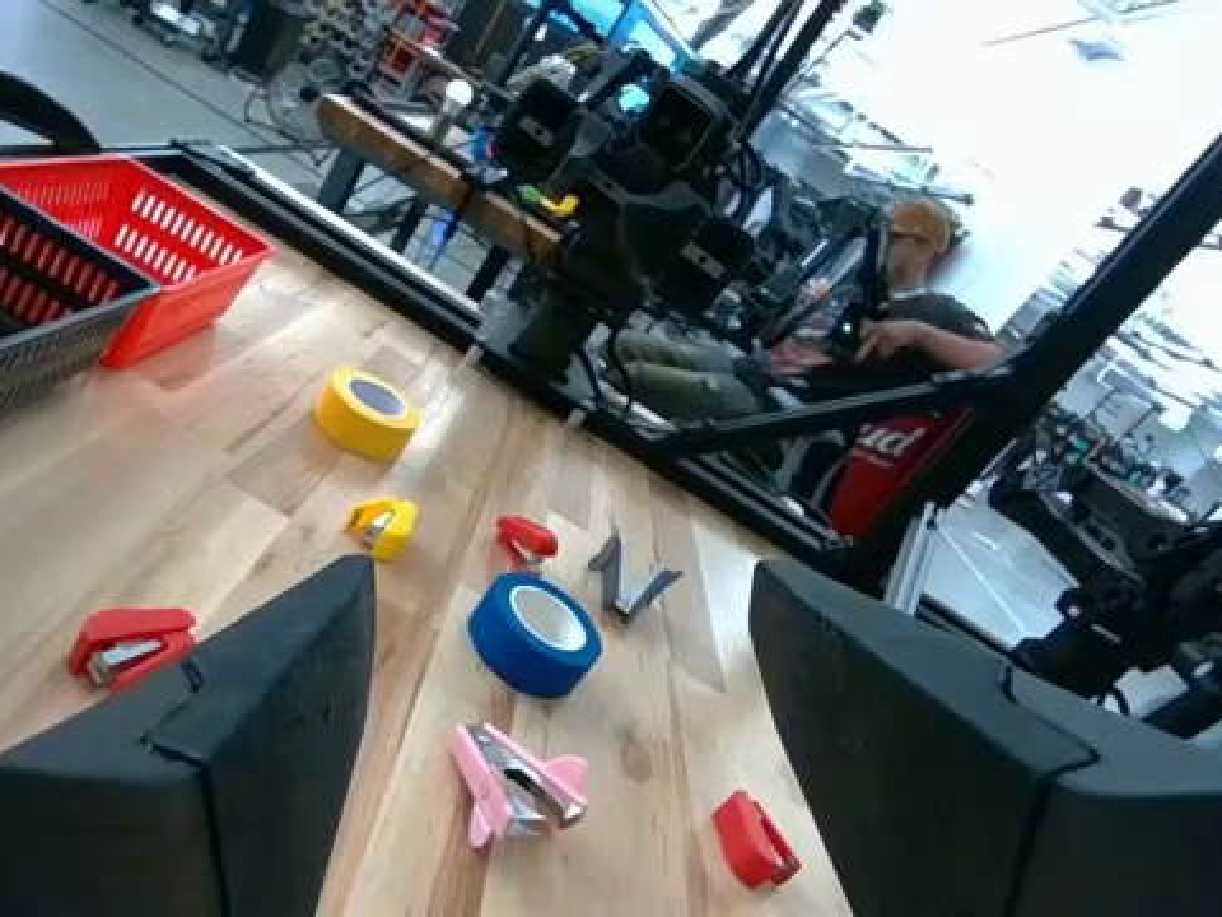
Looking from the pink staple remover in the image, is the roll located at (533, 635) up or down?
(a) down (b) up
(b) up
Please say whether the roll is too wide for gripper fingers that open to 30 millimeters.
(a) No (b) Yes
(b) Yes
